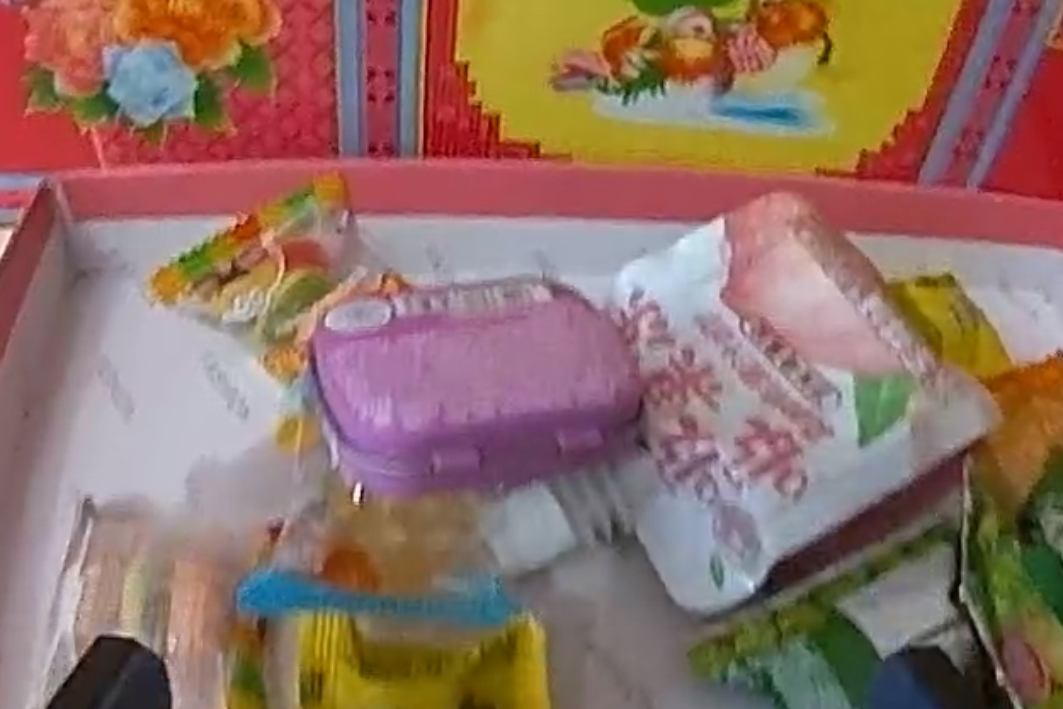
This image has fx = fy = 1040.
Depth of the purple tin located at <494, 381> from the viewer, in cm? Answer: 18.1
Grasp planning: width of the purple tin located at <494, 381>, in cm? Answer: 5.7
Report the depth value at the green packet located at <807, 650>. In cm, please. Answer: 17.1
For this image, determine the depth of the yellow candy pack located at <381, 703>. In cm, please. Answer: 16.5
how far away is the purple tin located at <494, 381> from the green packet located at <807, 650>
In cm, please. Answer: 7.2
